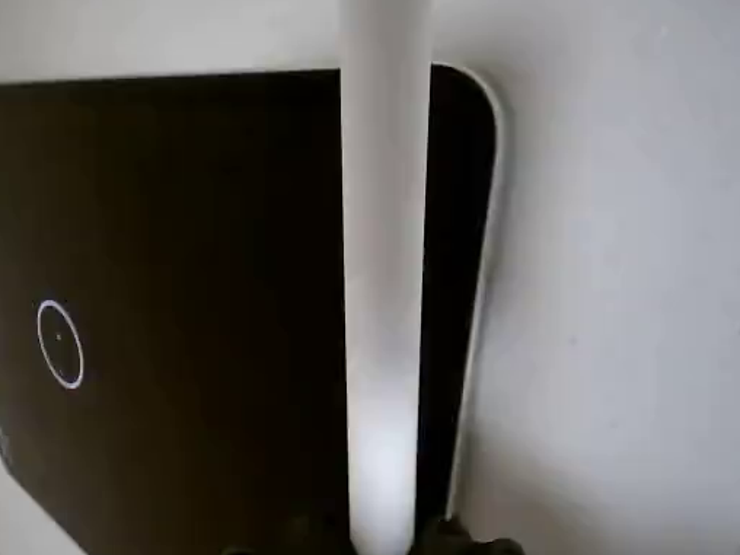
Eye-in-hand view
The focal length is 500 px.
Question: What's the z-distance of pixel (13, 328) from the camera?
Answer: It's about 23 centimeters away.

Question: Determine the additional camera distance of pixel (0, 223) over pixel (332, 118).
Answer: About 11 centimeters further away.

Question: Estimate how far from the lens pixel (327, 163) is.
Answer: It's about 10 centimeters away.

Question: Tell me the distance between the camera and pixel (257, 136).
Answer: Roughly 11 centimeters.

Question: How far do you reckon pixel (0, 223) is from pixel (13, 328)?
Answer: It's about 6 centimeters.

